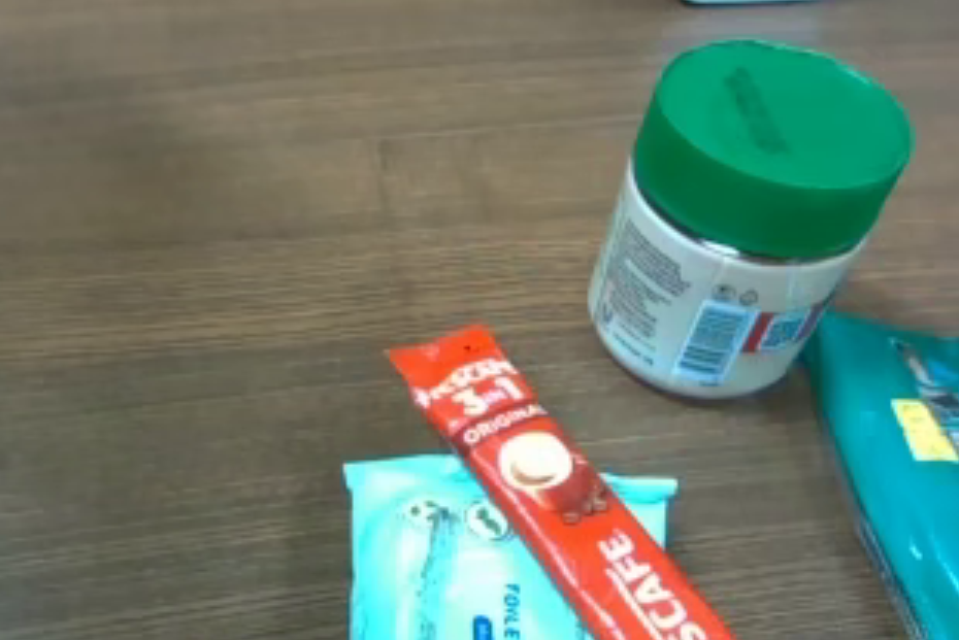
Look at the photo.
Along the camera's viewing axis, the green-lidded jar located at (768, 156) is 24.7cm out.
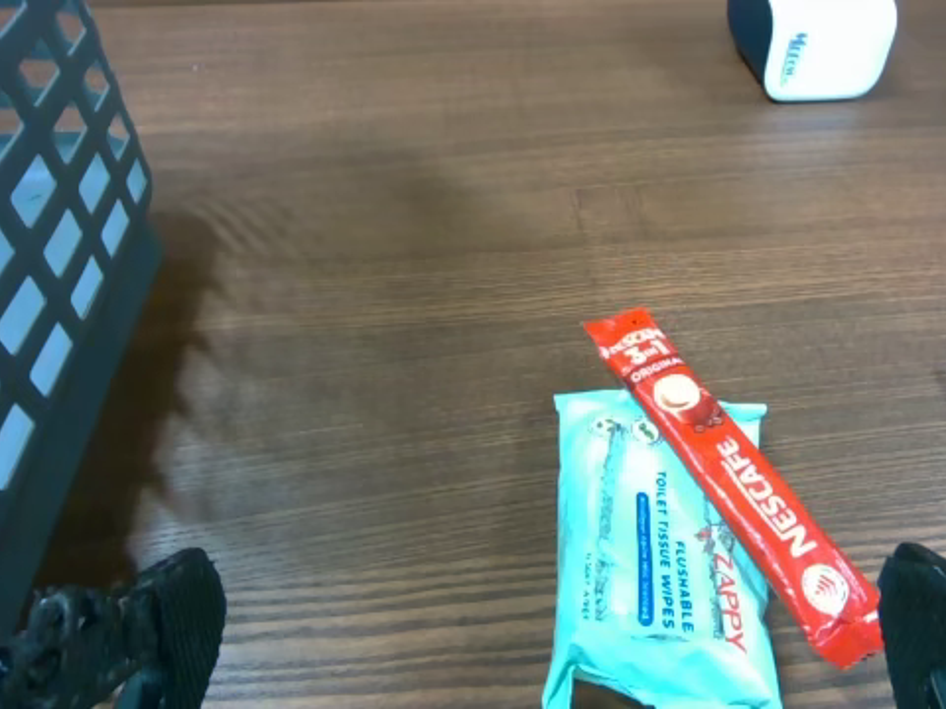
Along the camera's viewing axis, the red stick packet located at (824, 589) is 19.9cm out.
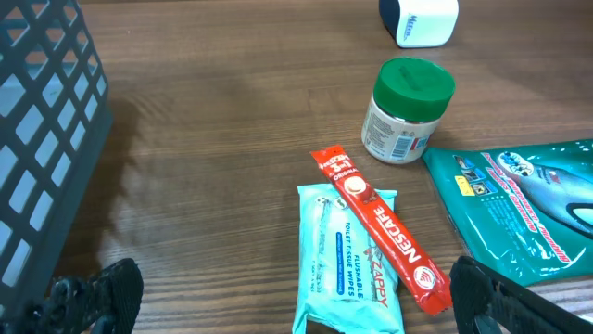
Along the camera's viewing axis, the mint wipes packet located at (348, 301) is 18.8cm out.
